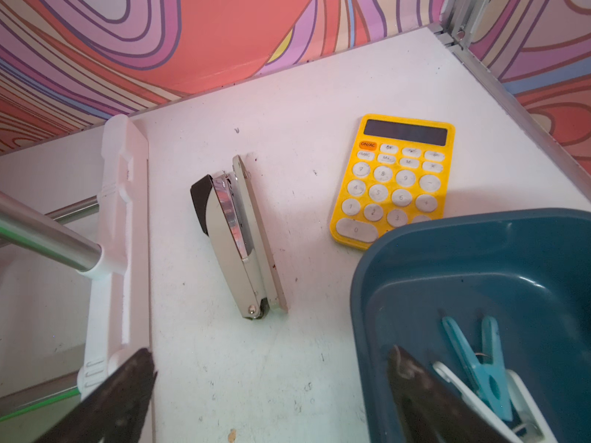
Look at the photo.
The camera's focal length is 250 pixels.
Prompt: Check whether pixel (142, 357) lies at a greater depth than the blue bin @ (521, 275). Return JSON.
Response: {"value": false}

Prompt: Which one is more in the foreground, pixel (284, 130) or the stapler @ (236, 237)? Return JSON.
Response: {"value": "stapler @ (236, 237)"}

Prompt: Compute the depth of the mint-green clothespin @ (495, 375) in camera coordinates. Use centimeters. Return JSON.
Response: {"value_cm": 17.0}

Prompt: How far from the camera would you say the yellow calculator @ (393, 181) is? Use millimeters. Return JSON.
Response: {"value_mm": 242}

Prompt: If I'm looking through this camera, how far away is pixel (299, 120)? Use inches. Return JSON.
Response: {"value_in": 12.3}

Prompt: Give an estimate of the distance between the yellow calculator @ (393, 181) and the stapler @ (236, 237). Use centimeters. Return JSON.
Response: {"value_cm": 15.3}

